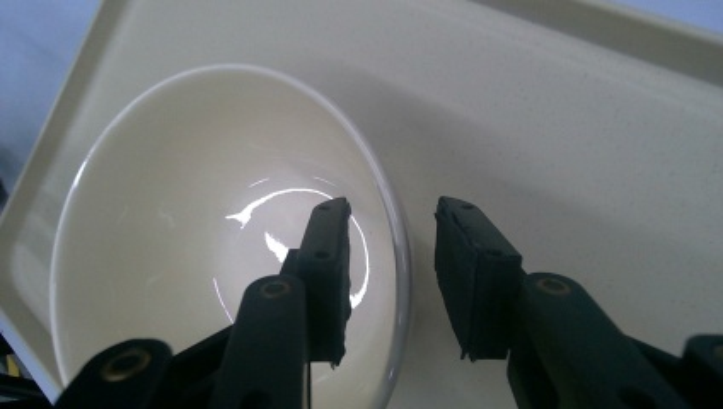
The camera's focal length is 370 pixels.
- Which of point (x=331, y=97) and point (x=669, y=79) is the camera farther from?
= point (x=331, y=97)
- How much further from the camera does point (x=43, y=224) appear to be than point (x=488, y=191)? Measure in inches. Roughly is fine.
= 4
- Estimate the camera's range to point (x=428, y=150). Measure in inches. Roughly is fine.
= 6
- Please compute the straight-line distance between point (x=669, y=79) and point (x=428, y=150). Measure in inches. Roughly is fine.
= 3
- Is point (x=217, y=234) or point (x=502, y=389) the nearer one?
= point (x=502, y=389)
